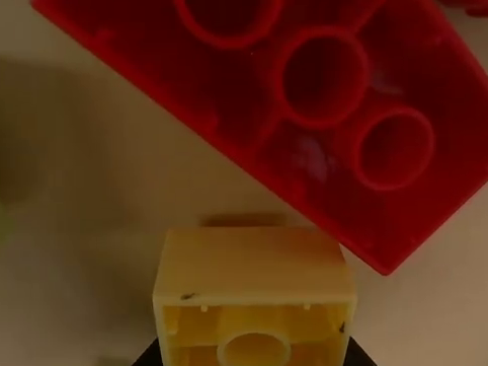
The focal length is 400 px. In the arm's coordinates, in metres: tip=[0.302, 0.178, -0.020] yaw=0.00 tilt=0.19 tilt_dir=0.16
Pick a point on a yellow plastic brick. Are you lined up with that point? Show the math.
Yellow plastic brick: at (254, 302)
Where the gripper would land: (252, 348)
Offset right in the image ≈ -0.004 m
Offset up in the image ≈ 0.030 m
Image right, in the arm's axes = (cos(yaw), sin(yaw)) = (cos(0.00), sin(0.00)) = (1.000, 0.000)
Image up, in the arm's axes = (-sin(yaw), cos(yaw)) = (0.000, 1.000)
Move = offset right × image right + offset up × image up = -0.004 × (1.000, 0.000) + 0.030 × (0.000, 1.000) = (-0.004, 0.030) m
New position = tip + move = (0.302, 0.178) + (-0.004, 0.030) = (0.298, 0.208) m
Length of the move = √((-0.004)² + 0.030²) = 0.030 m
Lined up (within 0.02 m)? 0.030 ≥ 0.02, so no
